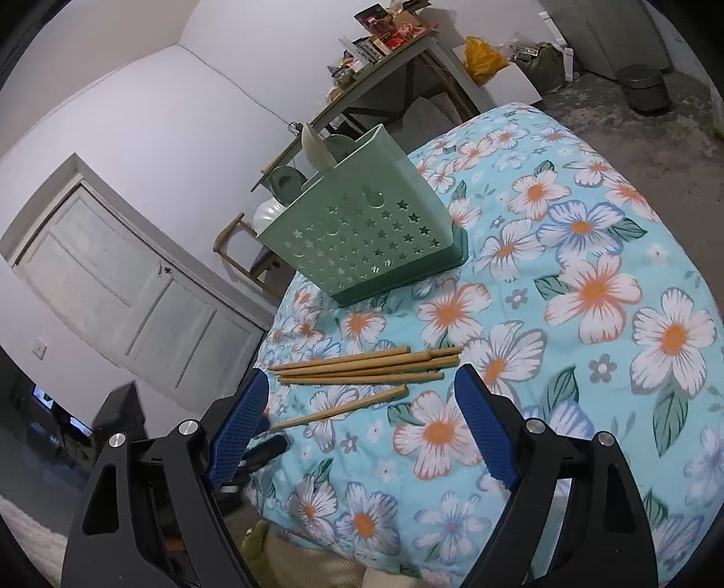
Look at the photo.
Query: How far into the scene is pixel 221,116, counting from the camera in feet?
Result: 5.9 ft.
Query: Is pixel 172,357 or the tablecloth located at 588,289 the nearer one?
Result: The tablecloth located at 588,289.
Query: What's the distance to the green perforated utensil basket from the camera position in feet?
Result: 0.9 ft.
